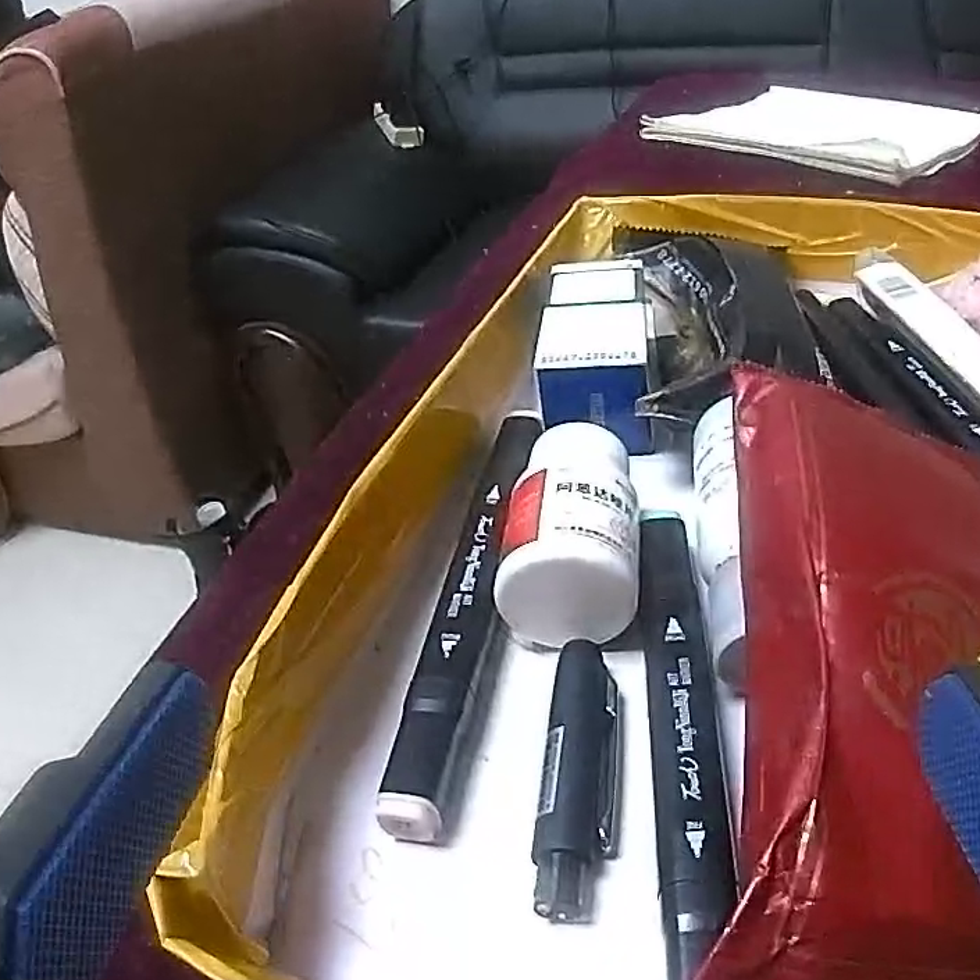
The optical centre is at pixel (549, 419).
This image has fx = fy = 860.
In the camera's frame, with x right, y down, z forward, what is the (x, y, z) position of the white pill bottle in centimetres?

(0.3, 2.7, 18.9)

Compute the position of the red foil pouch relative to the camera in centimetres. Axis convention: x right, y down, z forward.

(5.3, 3.7, 14.0)

